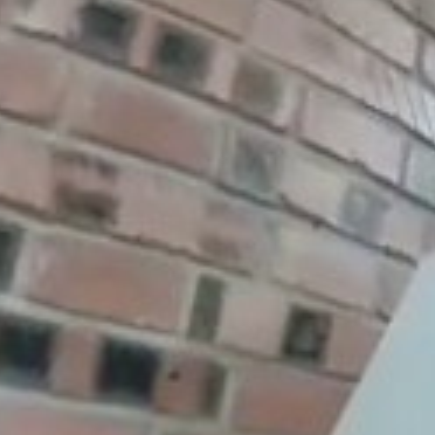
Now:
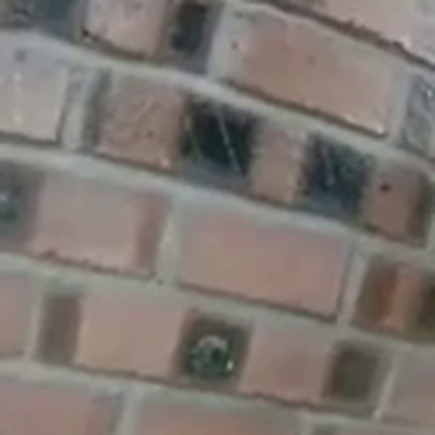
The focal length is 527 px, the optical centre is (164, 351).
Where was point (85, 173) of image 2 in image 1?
out of view
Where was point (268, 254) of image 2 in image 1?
out of view
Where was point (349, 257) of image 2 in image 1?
out of view
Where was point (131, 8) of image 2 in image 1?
out of view
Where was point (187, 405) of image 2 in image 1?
out of view
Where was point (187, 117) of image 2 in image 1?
out of view
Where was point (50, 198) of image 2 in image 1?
out of view
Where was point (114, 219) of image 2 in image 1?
out of view
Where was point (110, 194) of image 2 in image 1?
out of view
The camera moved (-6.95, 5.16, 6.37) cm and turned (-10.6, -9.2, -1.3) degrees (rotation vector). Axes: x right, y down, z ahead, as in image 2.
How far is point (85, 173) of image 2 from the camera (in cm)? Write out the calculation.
In image 1: out of view, so can't triangulate
Depth ≈ 27.7 cm
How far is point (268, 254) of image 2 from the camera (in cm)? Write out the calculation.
In image 1: out of view, so can't triangulate
Depth ≈ 30.8 cm
